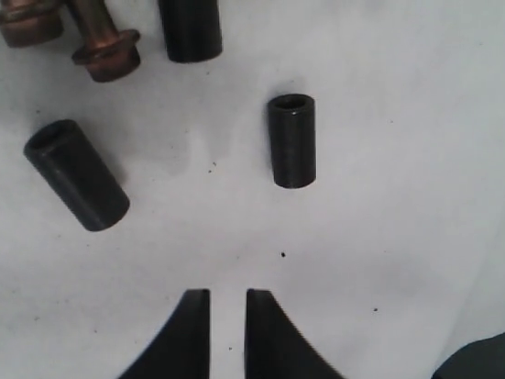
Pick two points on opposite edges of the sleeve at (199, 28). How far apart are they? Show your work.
True size ≈ 1.7 cm
Opposite edges: (163, 33), (220, 26)
Size in the image = √((220 - 163)² + (33 - 26)²) = 57 px
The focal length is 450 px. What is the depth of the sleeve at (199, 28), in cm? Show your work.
Depth = focal length · true size / size in the image = 450 · 1.7 / 57 = 13.4 cm
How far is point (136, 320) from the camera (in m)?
0.19
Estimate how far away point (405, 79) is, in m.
0.20
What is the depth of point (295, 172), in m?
0.18
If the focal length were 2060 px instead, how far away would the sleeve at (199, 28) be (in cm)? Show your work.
Depth = focal length · true size / size in the image = 2060 · 1.7 / 57 = 61.4 cm
